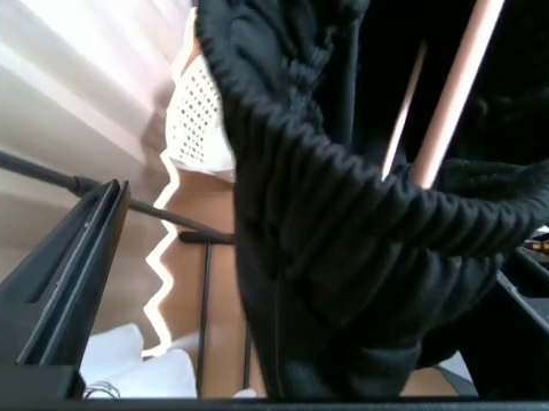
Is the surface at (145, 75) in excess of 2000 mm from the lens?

no

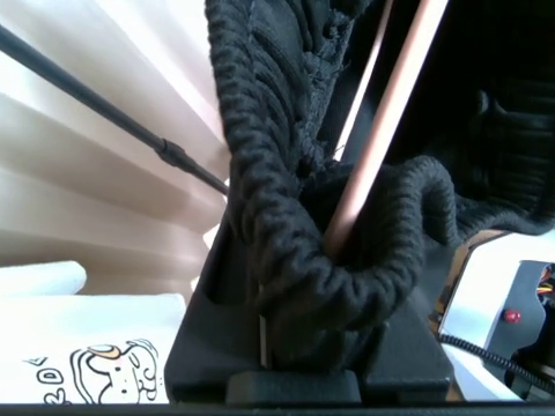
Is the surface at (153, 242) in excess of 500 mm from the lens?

yes

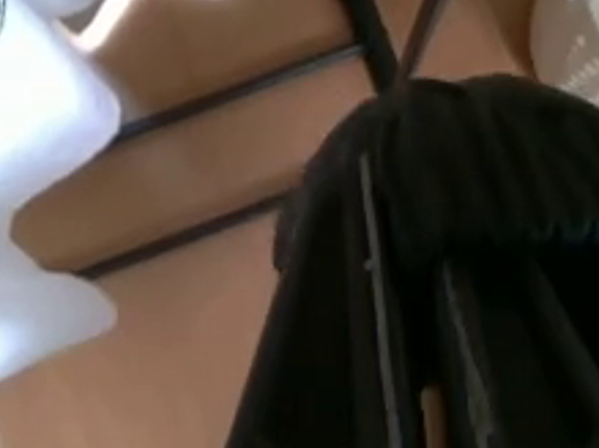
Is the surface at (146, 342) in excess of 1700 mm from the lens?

no

